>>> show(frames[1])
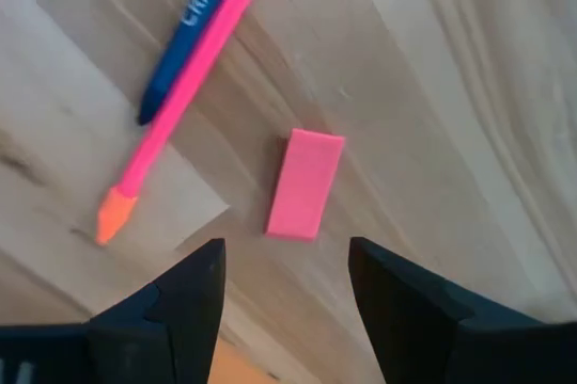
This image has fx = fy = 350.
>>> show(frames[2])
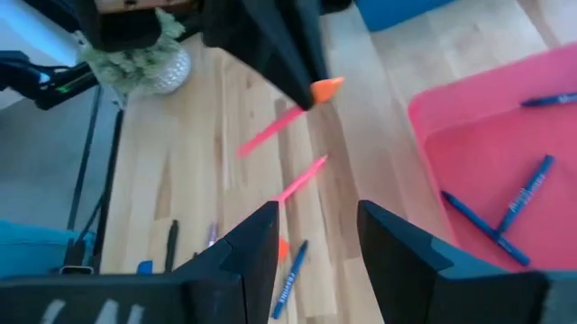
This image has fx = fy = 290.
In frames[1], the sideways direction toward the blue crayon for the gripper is left.
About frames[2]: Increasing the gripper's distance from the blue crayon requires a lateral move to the left.
